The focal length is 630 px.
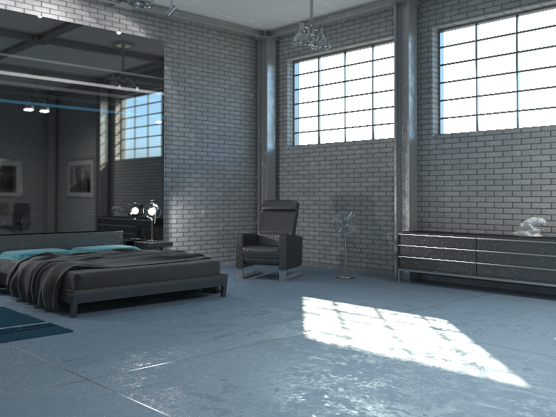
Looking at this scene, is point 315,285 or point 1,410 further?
point 315,285

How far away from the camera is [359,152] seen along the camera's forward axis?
9.70 metres

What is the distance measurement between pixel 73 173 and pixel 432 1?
18.0ft

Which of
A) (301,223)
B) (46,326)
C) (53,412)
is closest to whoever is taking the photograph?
(53,412)

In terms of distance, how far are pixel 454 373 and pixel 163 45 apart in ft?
22.5

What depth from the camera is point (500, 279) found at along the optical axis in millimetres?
7601

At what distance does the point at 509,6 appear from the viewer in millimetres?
8004

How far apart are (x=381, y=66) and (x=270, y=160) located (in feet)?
8.03

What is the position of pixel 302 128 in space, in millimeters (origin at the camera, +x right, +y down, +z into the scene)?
(424, -1373, 10796)

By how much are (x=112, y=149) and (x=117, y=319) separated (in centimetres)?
357

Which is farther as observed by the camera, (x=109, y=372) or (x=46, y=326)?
(x=46, y=326)

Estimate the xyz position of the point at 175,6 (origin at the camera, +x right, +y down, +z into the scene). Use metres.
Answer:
(-1.53, -3.03, 9.27)

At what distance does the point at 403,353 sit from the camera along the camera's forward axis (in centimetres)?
476

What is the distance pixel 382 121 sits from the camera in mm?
9632

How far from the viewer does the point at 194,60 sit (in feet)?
32.7

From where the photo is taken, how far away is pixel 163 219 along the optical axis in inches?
372

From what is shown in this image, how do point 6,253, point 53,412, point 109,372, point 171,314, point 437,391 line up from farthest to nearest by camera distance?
1. point 6,253
2. point 171,314
3. point 109,372
4. point 437,391
5. point 53,412

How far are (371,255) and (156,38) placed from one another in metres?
4.63

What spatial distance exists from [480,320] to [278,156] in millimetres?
5593

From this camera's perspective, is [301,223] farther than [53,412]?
Yes

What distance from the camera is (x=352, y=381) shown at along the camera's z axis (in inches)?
158

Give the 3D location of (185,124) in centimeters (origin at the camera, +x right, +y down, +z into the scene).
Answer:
(-146, -133, 987)

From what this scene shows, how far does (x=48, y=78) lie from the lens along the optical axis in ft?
26.6
